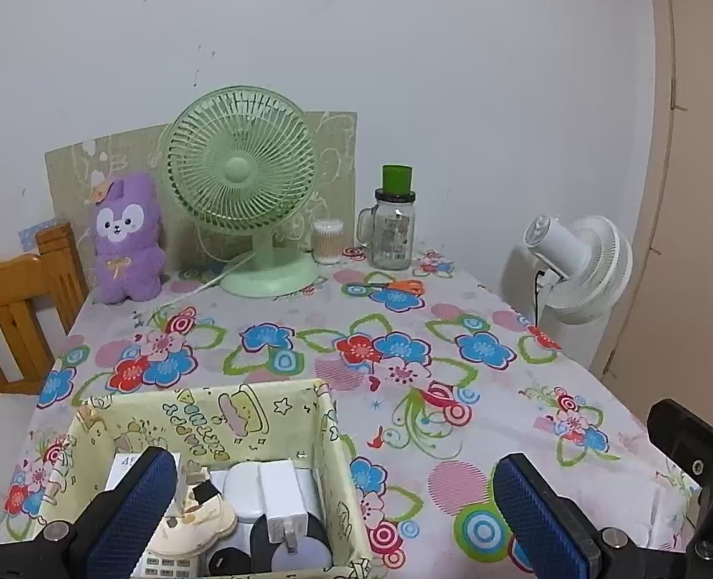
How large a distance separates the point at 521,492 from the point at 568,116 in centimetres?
107.0

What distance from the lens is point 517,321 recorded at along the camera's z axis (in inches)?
21.73

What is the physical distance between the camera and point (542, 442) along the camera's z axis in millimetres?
333

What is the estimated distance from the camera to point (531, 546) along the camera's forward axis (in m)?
0.073

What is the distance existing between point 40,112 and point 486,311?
846mm

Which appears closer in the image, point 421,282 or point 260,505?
point 260,505

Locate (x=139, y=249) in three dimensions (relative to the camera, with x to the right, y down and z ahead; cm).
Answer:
(-35.1, -7.6, 55.4)

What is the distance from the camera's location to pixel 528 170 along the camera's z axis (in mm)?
878

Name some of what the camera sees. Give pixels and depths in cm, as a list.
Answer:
- yellow fabric box (229, 423): 26.2 cm
- green fan (241, 180): 46.4 cm

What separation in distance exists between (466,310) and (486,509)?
341 mm

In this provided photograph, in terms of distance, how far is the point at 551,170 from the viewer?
902mm

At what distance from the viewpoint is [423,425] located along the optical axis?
0.359 metres

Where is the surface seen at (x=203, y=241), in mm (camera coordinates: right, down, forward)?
(-287, -96, 686)

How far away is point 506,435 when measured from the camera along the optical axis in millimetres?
345

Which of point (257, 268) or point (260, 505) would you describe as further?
point (257, 268)

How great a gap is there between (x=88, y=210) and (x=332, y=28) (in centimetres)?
55.6

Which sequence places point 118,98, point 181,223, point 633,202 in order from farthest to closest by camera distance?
point 633,202
point 181,223
point 118,98

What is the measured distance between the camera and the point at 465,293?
623 mm
